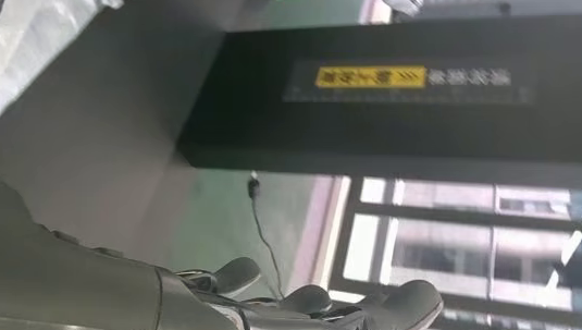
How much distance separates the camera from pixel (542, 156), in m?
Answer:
approx. 0.256 m
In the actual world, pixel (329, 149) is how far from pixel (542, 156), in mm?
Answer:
approx. 128 mm
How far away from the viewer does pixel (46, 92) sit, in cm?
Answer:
approx. 26.3 cm
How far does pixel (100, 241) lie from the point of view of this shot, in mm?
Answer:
approx. 306 mm
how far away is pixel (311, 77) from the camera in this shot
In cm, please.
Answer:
approx. 34.7 cm
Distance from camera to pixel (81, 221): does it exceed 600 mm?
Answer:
no
